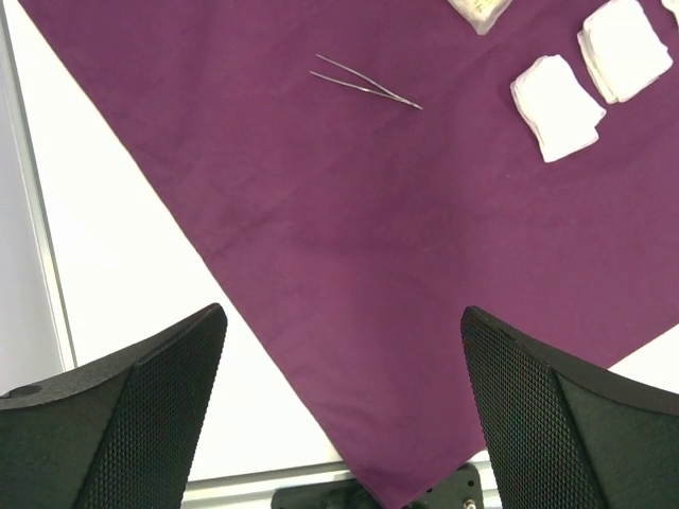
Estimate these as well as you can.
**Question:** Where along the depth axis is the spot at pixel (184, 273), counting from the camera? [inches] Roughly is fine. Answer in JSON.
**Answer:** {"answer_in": 15}

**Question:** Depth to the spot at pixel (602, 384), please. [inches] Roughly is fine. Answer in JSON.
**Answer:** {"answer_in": 3}

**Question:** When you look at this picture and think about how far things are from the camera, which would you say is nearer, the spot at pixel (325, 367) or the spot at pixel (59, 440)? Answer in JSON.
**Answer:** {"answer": "spot at pixel (59, 440)"}

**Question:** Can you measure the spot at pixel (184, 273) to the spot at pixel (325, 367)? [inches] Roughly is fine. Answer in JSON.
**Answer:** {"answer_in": 6}

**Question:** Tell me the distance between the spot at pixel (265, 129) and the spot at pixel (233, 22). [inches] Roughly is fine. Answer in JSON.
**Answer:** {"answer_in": 4}

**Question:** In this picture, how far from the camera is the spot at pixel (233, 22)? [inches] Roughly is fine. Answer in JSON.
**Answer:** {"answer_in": 14}

